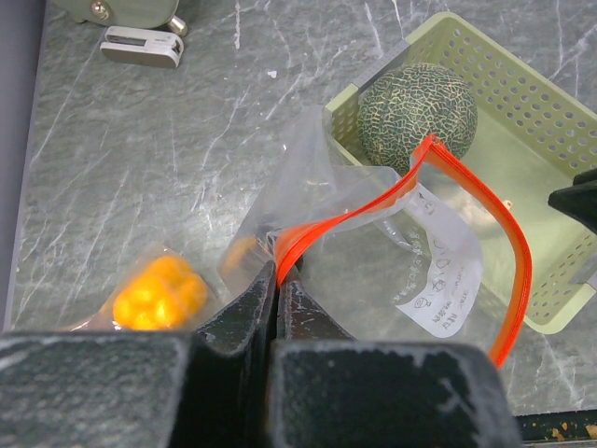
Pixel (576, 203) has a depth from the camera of 27 cm.
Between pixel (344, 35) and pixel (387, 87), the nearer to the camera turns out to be pixel (387, 87).
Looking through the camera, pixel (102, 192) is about 45 cm away.
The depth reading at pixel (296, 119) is 46 cm.
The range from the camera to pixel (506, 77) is 40 cm.
